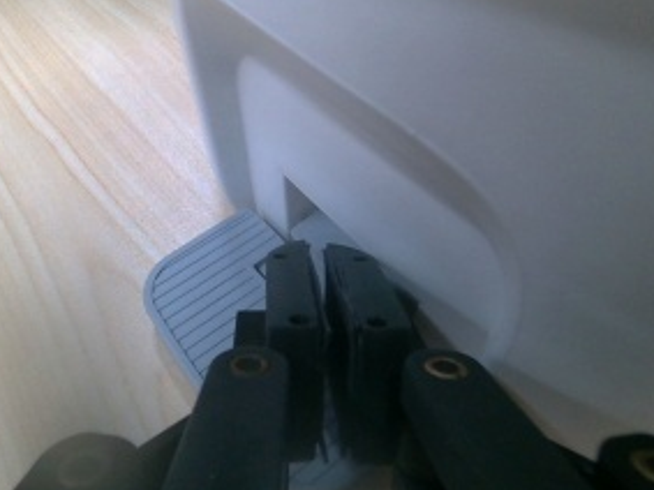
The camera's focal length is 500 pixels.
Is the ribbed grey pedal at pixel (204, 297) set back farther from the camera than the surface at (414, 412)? yes
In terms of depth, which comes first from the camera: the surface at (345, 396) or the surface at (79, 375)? the surface at (345, 396)
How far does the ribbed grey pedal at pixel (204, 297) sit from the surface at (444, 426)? about 0.07 m
